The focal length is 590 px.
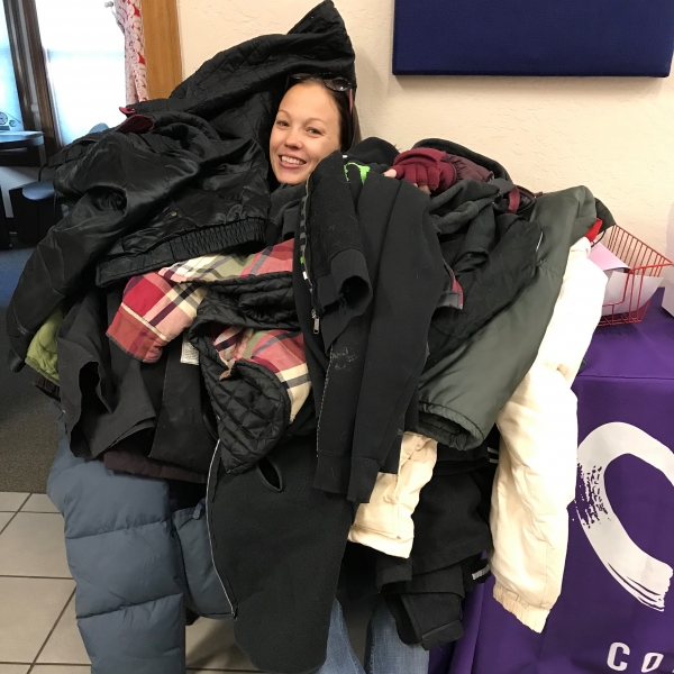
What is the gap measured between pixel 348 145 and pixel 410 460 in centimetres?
68

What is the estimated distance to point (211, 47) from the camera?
125 cm

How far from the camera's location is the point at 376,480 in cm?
76

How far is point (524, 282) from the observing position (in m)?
0.81

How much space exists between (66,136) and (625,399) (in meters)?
4.34

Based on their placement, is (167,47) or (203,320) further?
(167,47)

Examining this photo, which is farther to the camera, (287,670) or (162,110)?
(162,110)

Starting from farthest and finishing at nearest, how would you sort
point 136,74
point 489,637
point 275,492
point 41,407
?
point 41,407, point 136,74, point 489,637, point 275,492

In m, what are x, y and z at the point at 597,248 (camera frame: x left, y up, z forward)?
(-0.49, 0.17, 1.11)

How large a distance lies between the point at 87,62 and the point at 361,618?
4041 mm

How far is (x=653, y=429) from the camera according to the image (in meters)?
0.96

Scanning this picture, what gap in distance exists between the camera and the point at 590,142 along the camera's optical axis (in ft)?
4.11

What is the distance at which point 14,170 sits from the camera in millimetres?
4176

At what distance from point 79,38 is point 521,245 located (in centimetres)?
414

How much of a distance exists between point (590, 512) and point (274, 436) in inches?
24.2

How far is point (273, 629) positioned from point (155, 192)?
64cm

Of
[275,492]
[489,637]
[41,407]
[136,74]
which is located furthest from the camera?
[41,407]

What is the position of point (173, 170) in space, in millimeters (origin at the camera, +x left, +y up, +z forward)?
(254, 259, 910)

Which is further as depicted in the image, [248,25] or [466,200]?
[248,25]

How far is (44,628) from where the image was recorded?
51.5 inches

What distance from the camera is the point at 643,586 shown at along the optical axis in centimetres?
103

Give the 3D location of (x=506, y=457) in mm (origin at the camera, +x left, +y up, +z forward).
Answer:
(-247, -176, 856)

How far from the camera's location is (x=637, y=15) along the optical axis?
3.67 feet
